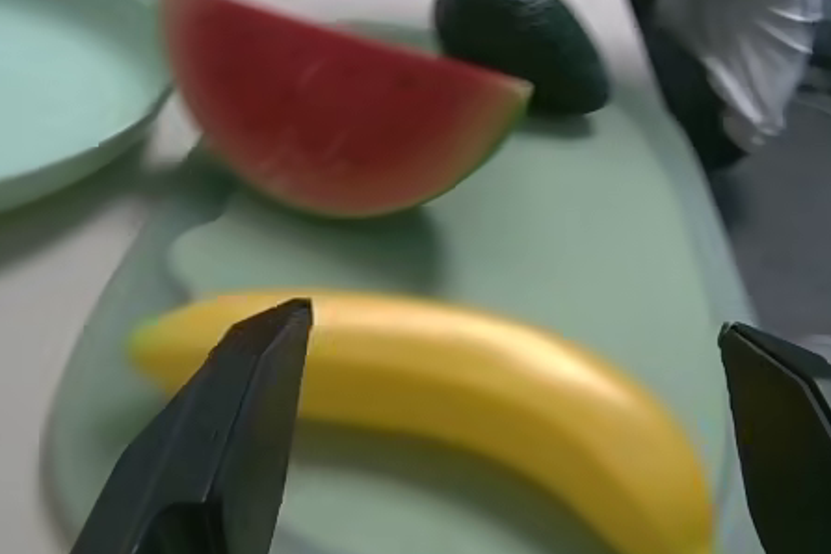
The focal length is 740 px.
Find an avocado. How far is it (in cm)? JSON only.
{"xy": [502, 21], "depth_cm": 32.9}
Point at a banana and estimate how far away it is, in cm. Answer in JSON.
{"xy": [489, 387], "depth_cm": 17.6}
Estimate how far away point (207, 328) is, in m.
0.170
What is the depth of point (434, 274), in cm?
26.2
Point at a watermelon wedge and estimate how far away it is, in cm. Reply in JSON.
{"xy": [346, 127], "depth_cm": 22.6}
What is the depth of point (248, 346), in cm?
10.3
